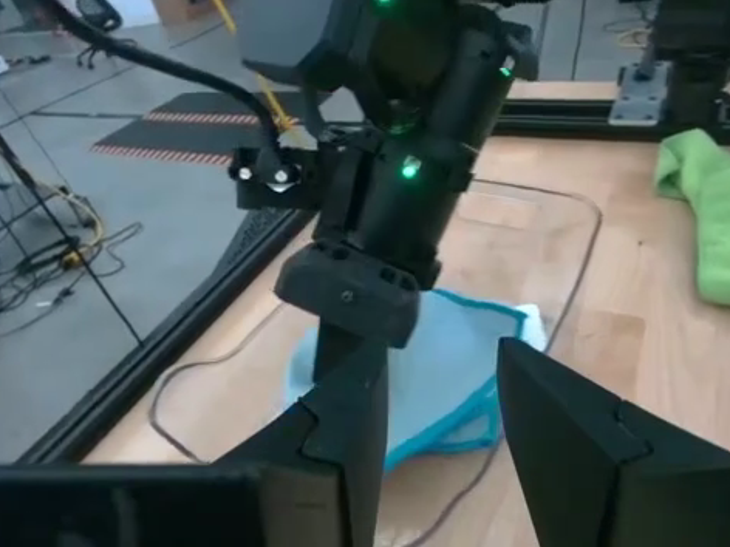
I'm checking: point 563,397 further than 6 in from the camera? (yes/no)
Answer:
no
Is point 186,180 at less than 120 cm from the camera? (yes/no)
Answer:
no
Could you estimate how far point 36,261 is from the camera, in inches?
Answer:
92.4 in
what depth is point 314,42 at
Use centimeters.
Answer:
17.0 cm
